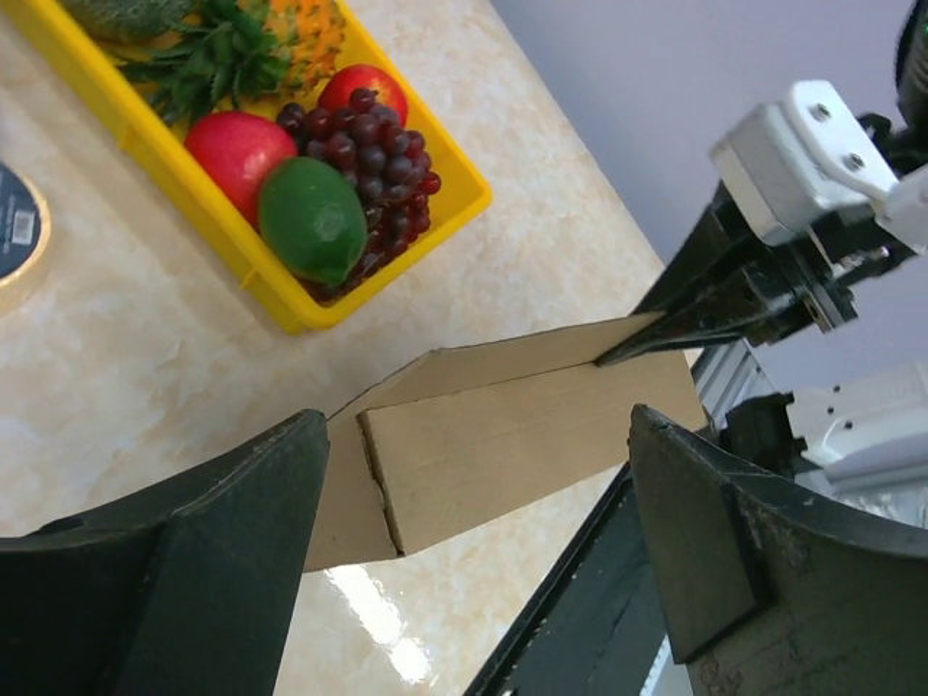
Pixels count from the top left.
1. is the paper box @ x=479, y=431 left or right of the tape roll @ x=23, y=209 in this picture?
right
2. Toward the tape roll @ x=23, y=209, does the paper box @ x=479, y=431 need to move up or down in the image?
up
